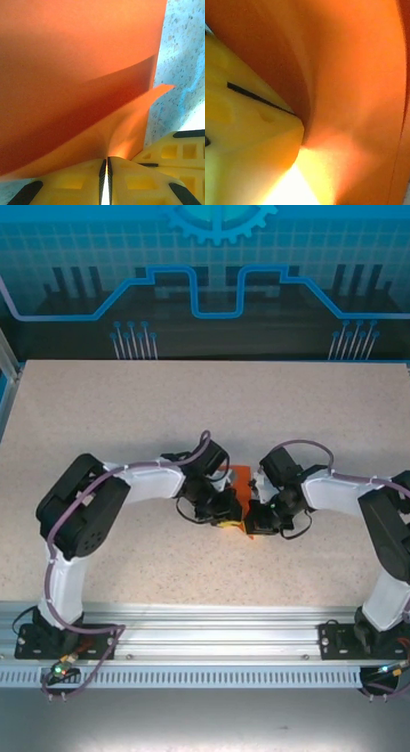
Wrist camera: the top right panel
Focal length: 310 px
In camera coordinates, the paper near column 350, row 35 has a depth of 67 mm.
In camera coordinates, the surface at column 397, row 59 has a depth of 63 mm.
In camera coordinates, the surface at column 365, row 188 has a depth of 81 mm.
